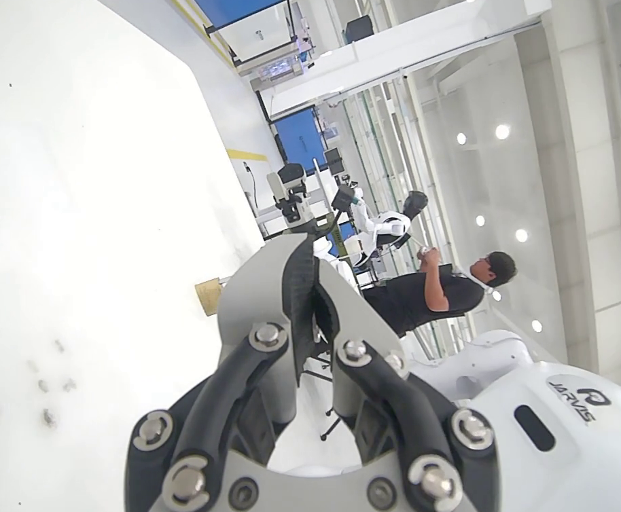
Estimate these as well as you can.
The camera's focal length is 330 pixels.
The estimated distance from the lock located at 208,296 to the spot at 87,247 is 17.0 centimetres.
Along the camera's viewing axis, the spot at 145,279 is 33.4 centimetres out.
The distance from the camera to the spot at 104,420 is 22.4 centimetres.
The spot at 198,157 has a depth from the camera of 59.9 centimetres.
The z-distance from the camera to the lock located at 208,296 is 42.3 centimetres.
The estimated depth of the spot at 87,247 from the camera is 27.3 centimetres.
